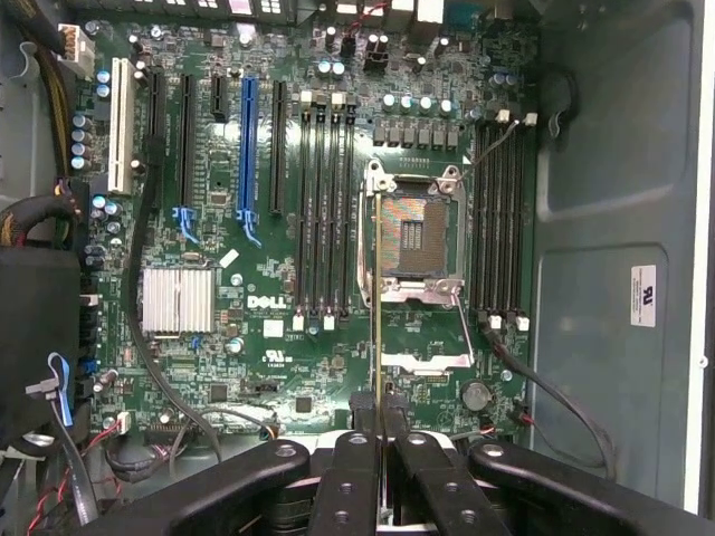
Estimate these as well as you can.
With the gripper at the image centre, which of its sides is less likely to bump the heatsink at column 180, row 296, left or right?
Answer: right
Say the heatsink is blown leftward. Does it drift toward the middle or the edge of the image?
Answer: the edge
